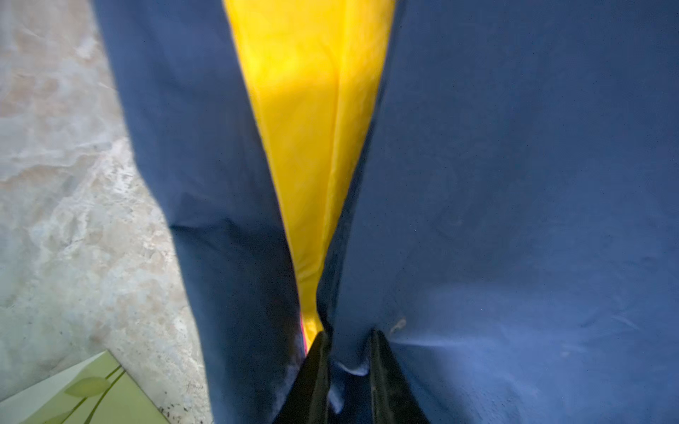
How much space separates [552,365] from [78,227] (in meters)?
0.25

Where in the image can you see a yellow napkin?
(305, 110)

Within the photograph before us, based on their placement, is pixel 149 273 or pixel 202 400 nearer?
pixel 149 273

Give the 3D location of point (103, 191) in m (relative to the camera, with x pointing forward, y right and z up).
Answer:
(0.124, -0.129, 0.009)

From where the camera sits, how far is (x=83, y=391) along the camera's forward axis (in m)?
0.13

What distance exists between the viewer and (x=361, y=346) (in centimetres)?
9.1

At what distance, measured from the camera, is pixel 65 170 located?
0.400 ft

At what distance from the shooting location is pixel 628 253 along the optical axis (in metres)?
0.10

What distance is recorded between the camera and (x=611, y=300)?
0.330ft

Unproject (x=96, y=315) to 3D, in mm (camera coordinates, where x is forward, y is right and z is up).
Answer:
(143, -151, -60)

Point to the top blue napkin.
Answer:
[515, 184]

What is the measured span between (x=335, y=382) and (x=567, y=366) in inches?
4.23

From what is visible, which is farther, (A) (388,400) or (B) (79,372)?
(B) (79,372)

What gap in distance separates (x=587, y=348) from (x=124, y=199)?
0.23m

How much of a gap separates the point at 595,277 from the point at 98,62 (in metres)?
0.24

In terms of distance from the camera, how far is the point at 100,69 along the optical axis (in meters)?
0.11

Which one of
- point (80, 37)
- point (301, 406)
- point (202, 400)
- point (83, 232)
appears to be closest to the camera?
point (301, 406)

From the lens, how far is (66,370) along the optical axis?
0.497 feet

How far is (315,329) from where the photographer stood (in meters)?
0.11
